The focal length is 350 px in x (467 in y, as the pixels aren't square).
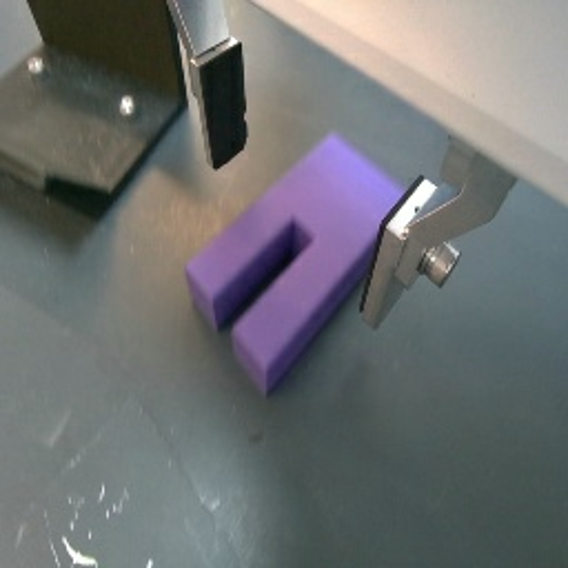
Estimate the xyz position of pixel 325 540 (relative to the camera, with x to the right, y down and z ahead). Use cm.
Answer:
(1.7, 7.0, 12.4)

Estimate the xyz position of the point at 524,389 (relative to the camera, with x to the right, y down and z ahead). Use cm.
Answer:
(10.8, 3.5, 15.1)

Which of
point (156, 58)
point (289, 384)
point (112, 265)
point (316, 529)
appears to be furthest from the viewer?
point (156, 58)

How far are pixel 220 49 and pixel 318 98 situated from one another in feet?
0.375

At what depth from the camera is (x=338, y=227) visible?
162 millimetres

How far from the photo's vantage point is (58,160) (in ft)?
0.642

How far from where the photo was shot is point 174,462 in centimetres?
13.5

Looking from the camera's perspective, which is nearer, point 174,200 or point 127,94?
point 174,200

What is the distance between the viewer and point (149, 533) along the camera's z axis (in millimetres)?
124

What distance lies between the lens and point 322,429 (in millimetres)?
142

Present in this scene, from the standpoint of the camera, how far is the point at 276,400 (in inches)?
5.76

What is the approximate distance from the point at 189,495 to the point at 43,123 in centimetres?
19.1

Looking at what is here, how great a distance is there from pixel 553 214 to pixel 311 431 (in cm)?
17.2

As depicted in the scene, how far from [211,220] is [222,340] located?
5.6cm

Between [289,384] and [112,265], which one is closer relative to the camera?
[289,384]

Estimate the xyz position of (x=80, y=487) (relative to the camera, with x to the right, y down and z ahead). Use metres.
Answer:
(-0.075, 0.058, 0.130)

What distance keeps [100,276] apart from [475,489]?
0.180 meters

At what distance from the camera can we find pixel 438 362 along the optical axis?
15.5 cm

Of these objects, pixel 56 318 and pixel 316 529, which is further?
pixel 56 318

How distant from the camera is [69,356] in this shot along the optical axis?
15.3 centimetres

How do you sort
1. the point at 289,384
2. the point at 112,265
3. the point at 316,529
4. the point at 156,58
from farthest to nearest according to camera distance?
the point at 156,58 → the point at 112,265 → the point at 289,384 → the point at 316,529

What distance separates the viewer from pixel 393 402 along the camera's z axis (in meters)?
0.147

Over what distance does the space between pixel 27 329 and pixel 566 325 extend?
0.254m
